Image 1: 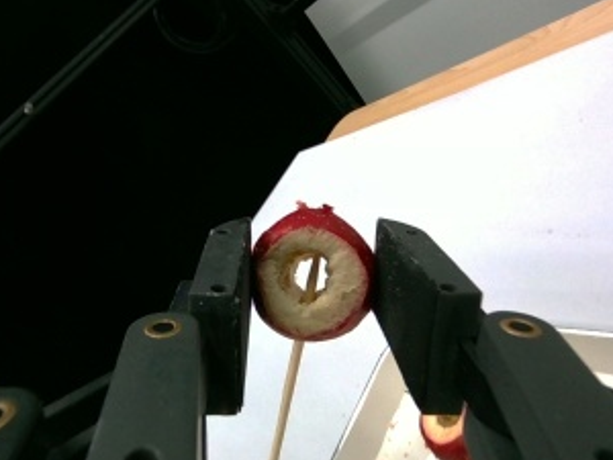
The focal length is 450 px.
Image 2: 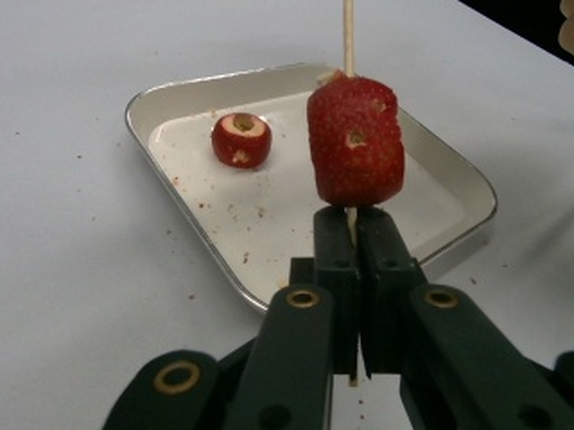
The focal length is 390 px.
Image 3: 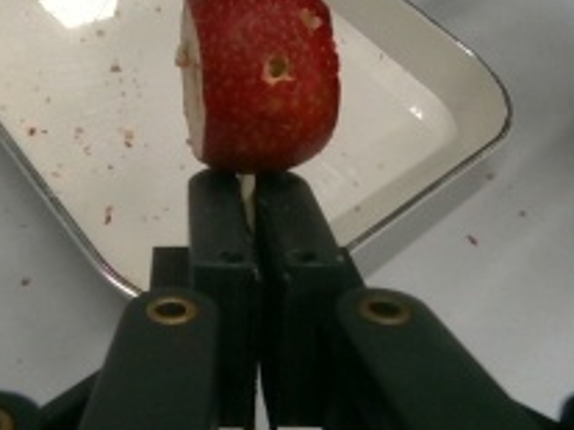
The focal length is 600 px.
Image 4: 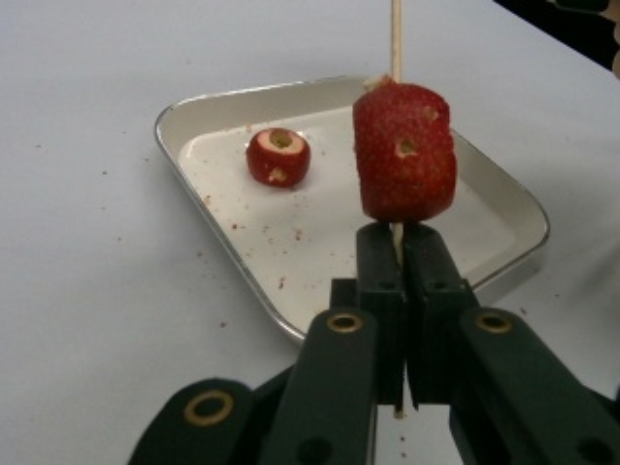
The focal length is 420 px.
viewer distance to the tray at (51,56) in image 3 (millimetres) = 172
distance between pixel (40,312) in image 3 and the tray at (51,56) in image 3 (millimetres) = 83
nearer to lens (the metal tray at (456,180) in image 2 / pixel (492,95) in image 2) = metal tray at (456,180) in image 2
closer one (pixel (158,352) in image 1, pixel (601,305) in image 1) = pixel (158,352) in image 1
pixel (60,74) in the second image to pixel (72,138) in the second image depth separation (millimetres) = 33
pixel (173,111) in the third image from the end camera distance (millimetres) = 211
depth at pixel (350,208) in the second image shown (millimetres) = 91
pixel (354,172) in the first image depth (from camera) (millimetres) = 454
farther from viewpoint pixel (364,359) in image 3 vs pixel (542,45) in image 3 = pixel (542,45) in image 3
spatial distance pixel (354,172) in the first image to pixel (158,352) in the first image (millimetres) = 406
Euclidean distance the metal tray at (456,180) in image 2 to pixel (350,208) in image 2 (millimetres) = 148
